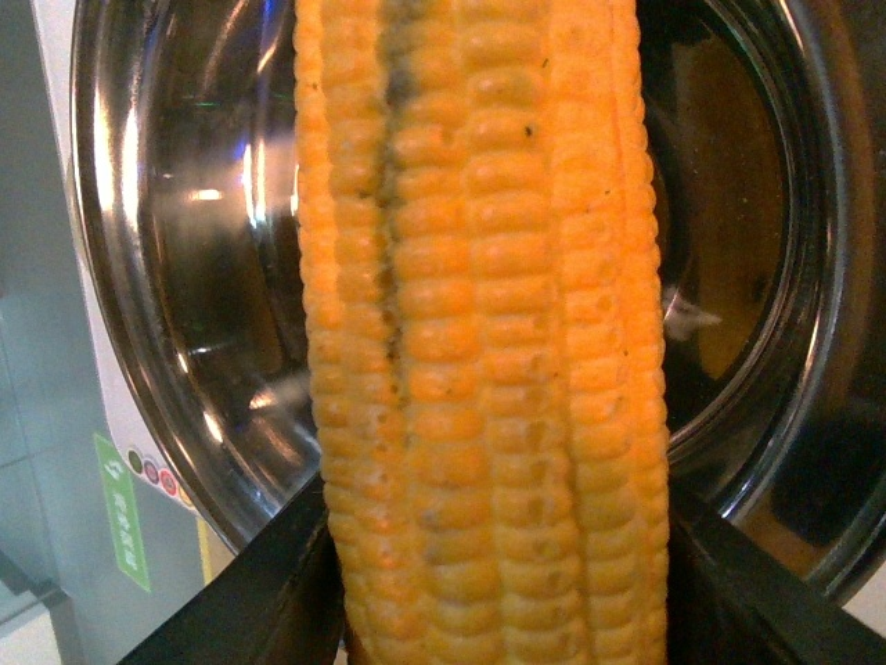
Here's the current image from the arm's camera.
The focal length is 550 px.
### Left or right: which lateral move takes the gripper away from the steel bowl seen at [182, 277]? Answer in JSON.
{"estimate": "right"}

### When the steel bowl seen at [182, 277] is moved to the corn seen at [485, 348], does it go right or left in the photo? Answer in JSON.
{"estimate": "right"}

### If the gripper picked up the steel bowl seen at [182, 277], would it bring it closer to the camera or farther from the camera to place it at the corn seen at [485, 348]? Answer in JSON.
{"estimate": "closer"}

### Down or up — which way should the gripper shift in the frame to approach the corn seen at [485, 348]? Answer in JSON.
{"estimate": "up"}

